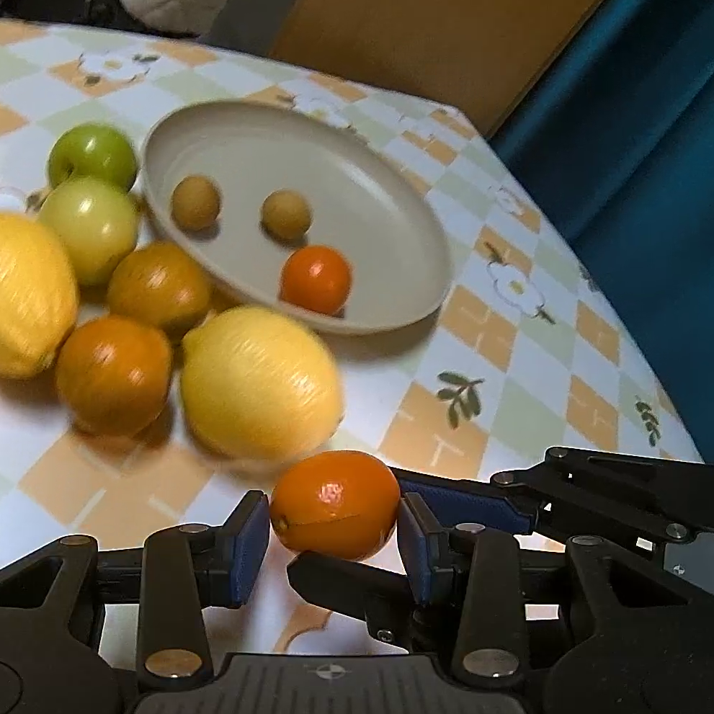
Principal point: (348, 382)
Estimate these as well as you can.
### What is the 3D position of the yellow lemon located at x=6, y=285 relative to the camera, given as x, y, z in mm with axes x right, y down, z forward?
[-109, -31, 155]

